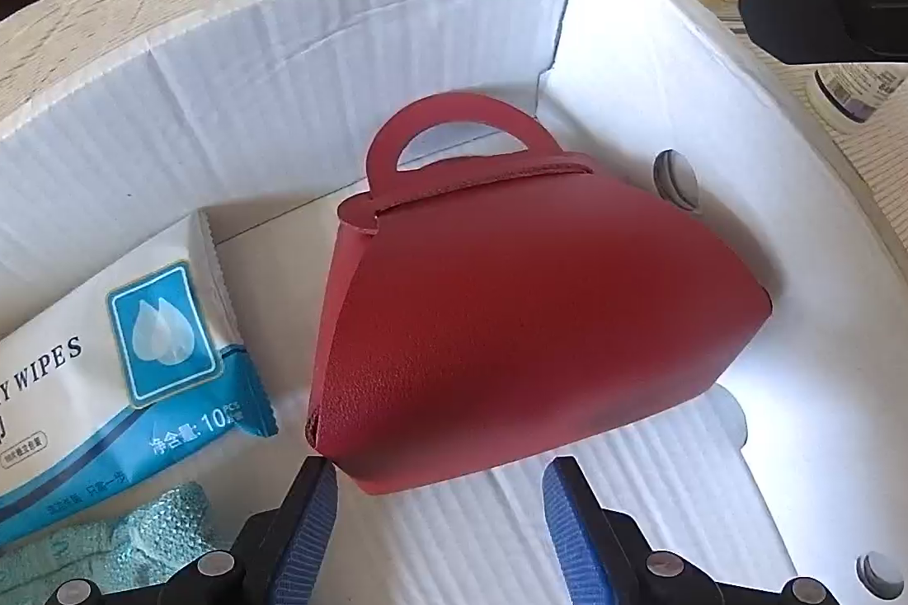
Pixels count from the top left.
**To keep a napkin apart from the white corrugated box seen at (244, 109), which side of the photo, right or left, should it be placed on?**
right

**Is it true that the part of the white corrugated box seen at (244, 109) is anywhere but the right half of the image?**
yes

